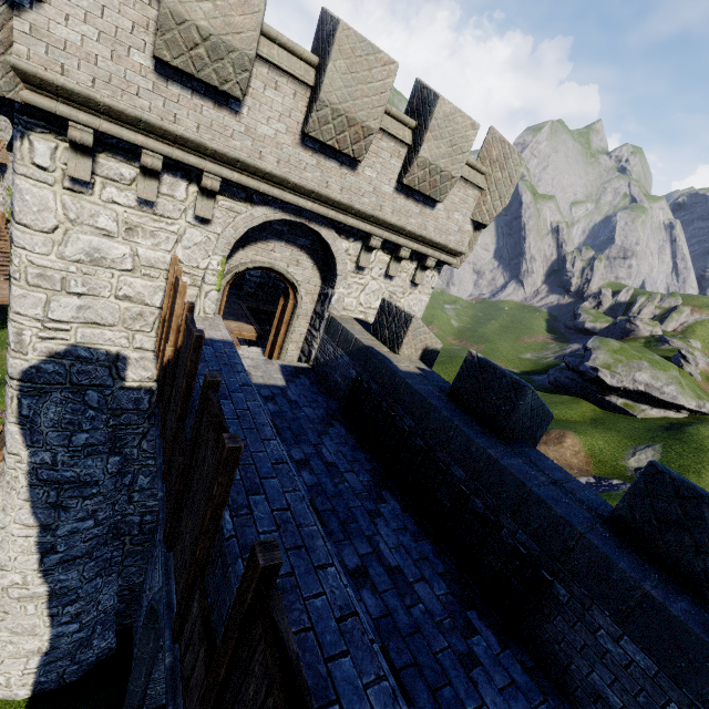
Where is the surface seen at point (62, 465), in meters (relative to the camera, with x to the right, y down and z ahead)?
(-6.56, 2.50, 7.96)

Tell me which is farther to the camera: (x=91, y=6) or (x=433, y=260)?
(x=433, y=260)

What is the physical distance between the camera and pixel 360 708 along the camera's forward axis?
2.40 metres

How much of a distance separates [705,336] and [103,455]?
83180 mm

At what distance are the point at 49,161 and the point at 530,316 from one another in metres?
85.1

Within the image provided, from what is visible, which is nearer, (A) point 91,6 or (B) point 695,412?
(A) point 91,6

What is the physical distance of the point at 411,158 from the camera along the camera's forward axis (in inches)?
316

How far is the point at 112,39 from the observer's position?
530cm

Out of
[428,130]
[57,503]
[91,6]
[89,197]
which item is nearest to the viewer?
[91,6]

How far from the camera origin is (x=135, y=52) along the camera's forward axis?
548 cm

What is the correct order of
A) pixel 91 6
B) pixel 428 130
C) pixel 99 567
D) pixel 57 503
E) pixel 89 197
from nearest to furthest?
pixel 91 6, pixel 89 197, pixel 428 130, pixel 57 503, pixel 99 567

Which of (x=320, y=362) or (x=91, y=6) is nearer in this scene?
(x=91, y=6)

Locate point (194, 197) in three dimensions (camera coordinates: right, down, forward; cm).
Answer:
(-320, -314, 709)

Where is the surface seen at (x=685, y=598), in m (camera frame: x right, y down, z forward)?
(3.35, 2.47, 3.59)

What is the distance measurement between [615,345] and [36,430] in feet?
166

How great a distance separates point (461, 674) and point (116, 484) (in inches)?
348

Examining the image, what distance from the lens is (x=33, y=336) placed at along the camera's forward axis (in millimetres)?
6879

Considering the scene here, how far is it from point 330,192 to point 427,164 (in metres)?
2.32

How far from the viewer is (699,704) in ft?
10.4

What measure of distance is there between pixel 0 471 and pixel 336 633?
31.5 feet

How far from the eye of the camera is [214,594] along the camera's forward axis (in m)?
3.28

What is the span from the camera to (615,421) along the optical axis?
1442 inches

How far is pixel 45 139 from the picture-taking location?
5.78m
